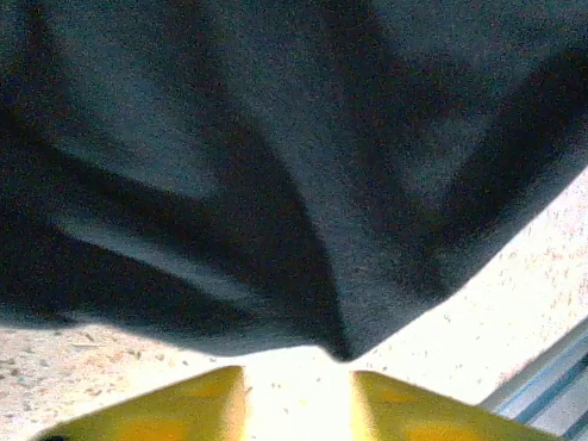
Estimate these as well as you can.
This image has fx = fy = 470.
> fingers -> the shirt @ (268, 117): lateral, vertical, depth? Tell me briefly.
1.1 cm to the left, 3.1 cm up and 9.8 cm forward, gripper frame.
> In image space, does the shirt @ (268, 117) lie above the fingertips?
Yes.
